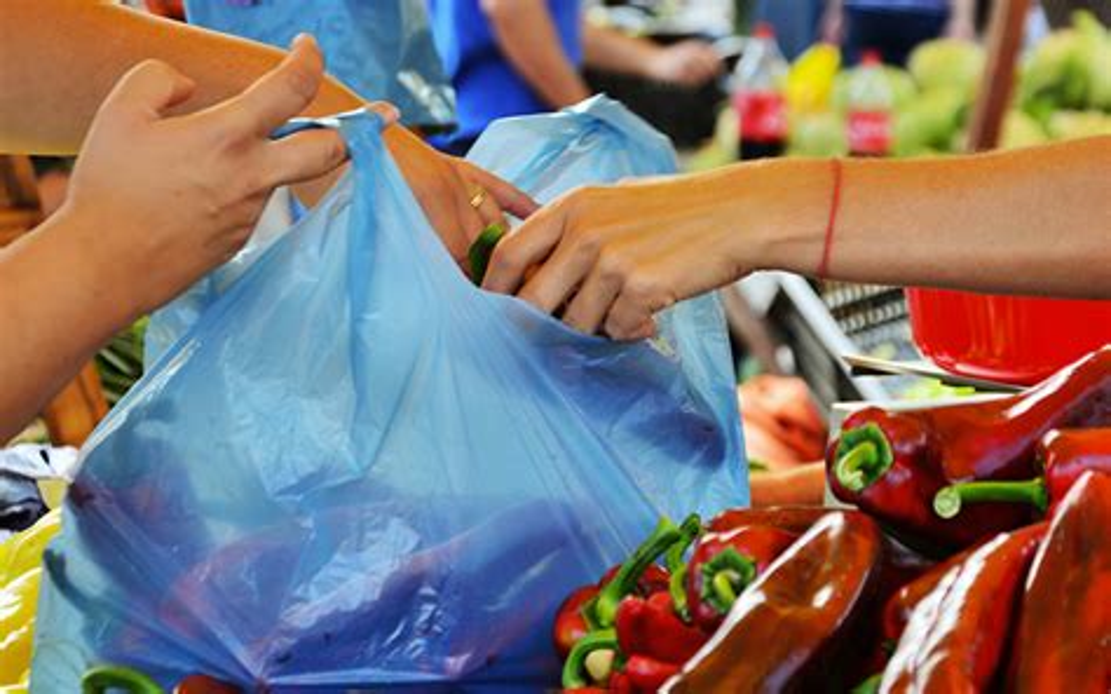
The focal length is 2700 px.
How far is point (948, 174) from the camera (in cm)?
144.3
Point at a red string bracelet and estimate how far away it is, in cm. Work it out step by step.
Position in the image: (833, 219)
Endpoints: (823, 277), (840, 160)
Size in pixels = sqrt((840 - 823)**2 + (277 - 160)**2) = 118 px
True size ~ 6.3 cm
Distance = focal length * true size / size in pixels = 2700 * 6.3 / 118 = 144.2 cm
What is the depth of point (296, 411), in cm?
132.1
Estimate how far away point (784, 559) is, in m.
1.186
